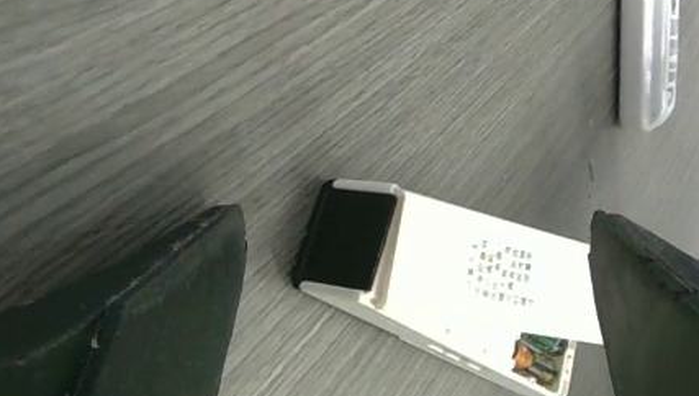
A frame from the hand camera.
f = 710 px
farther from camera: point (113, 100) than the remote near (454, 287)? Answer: nope
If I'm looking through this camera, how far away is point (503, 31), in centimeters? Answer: approx. 25.0 centimeters
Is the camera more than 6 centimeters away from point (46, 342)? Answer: yep
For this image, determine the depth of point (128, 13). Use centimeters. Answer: approx. 13.3 centimeters
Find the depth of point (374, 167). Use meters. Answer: approx. 0.199 meters
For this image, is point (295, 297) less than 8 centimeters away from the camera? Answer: nope
